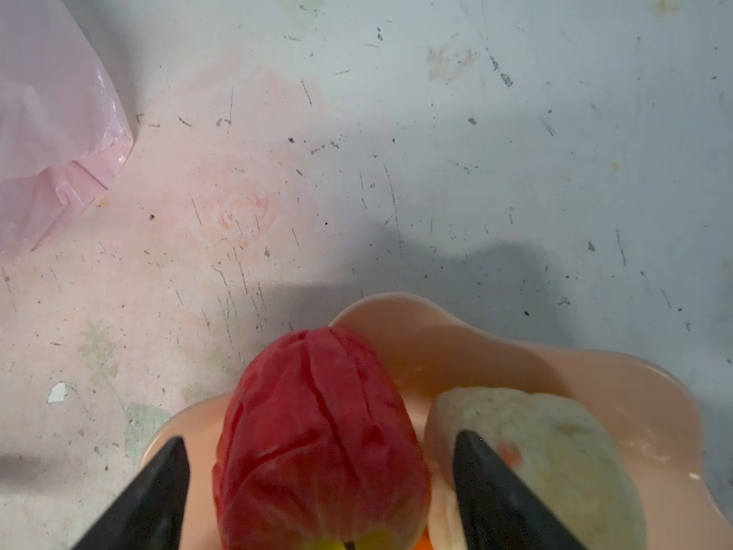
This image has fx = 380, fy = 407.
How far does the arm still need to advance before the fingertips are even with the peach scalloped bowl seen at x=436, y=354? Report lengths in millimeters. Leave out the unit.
53

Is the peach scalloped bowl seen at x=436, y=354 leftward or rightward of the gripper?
right

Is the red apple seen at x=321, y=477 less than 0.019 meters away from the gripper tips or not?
Yes.

